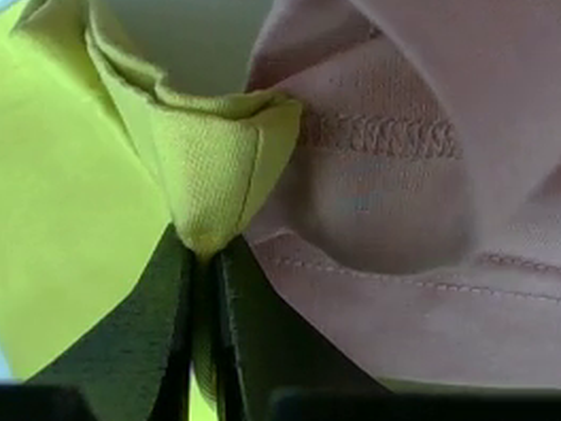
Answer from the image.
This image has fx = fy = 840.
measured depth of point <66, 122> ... 27.5 cm
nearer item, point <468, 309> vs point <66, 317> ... point <468, 309>
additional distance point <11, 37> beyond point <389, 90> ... 12.5 cm
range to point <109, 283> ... 29.0 cm
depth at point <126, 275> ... 28.6 cm
